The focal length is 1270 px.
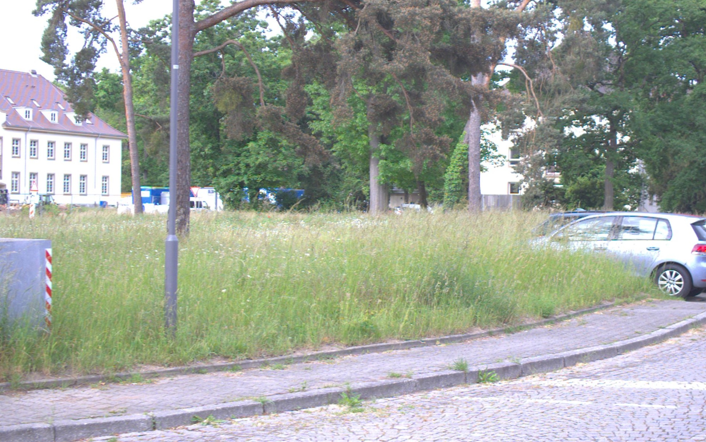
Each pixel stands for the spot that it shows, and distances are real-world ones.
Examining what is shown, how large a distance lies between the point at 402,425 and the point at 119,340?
288 centimetres

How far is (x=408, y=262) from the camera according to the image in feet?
48.2

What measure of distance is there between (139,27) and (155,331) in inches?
2723

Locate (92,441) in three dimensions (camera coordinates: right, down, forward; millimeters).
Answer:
(-1755, 1478, 8553)

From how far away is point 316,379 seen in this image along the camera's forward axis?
11063 millimetres

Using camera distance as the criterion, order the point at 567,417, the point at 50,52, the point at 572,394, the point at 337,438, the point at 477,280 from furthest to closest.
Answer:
the point at 50,52 > the point at 477,280 > the point at 572,394 > the point at 567,417 > the point at 337,438

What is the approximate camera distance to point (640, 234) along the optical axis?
2057 centimetres

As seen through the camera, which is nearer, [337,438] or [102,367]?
[337,438]

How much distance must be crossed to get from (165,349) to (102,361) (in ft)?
2.26

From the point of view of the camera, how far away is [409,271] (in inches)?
583

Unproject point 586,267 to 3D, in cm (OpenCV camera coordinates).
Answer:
(347, 68, 1878)

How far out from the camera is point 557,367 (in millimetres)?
12463

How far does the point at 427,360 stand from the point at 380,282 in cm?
156

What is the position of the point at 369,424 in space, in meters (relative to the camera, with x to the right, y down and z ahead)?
(0.12, 1.49, 9.32)

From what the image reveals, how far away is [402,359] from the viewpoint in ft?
40.6

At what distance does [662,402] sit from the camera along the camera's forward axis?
10.3 m

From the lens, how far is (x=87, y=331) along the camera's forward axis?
35.2 feet

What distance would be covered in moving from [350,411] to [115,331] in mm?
2340

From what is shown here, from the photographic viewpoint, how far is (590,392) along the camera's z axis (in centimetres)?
1111

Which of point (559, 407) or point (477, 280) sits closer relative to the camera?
point (559, 407)

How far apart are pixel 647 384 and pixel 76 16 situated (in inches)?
2657

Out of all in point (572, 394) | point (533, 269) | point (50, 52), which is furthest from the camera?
point (50, 52)

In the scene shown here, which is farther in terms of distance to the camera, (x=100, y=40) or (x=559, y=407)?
(x=100, y=40)
